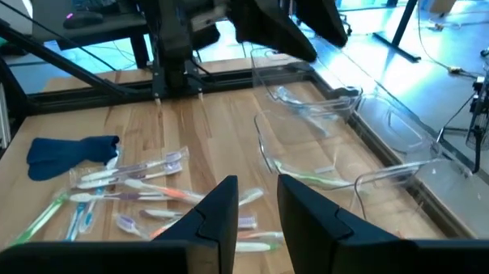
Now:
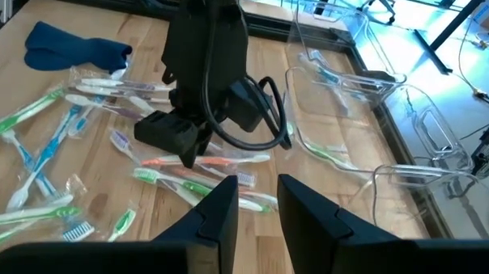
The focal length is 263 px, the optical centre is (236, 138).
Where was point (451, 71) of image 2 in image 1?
[420, 58]
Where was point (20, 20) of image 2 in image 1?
[19, 141]
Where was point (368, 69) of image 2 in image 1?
[333, 88]
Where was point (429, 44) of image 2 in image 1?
[390, 41]
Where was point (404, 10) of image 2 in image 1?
[357, 20]
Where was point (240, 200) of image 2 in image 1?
[248, 245]
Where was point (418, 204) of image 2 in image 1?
[414, 197]
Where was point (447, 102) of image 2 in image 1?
[426, 87]
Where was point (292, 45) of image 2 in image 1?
[258, 88]
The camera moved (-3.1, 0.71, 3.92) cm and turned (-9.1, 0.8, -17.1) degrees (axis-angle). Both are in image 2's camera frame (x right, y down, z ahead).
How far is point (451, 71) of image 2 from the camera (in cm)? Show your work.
Match in image 1: (420, 58)
Lens distortion: small
Corrected for the turn = (420, 58) rotated by (9.1, -0.8, 17.1) degrees = (445, 72)
Shift in x = 445 - 451 = -6 px, too small to triangulate
Estimated depth ~ 265.9 cm
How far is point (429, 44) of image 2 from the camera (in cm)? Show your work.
Match in image 1: (390, 41)
Lens distortion: small
Corrected for the turn = (390, 41) rotated by (9.1, -0.8, 17.1) degrees = (423, 45)
Shift in x = 423 - 429 = -6 px, too small to triangulate
Estimated depth ~ 288.5 cm
